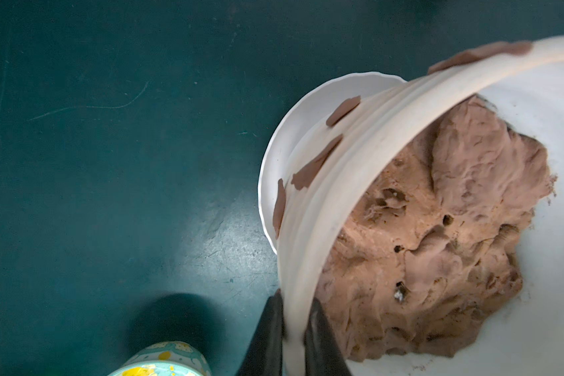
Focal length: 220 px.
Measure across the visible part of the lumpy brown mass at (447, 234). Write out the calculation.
Physical span: about 15.7 cm
Opposite edges: (355, 360), (521, 135)
Span in the image = sqrt((521 - 355)^2 + (360 - 135)^2) = 280 px
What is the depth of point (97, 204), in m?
0.219
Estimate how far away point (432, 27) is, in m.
0.223
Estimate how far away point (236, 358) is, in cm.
28.5
